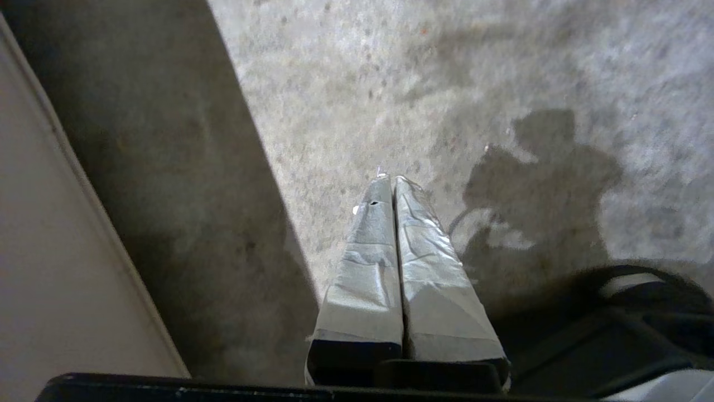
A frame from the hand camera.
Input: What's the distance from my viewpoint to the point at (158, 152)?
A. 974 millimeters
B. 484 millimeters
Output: B. 484 millimeters
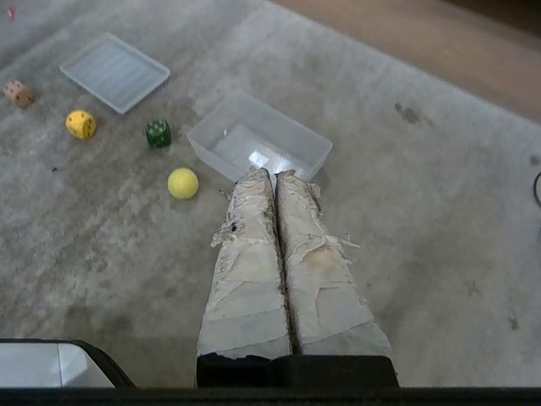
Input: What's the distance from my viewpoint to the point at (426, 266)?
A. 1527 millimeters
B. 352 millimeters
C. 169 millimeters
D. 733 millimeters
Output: D. 733 millimeters
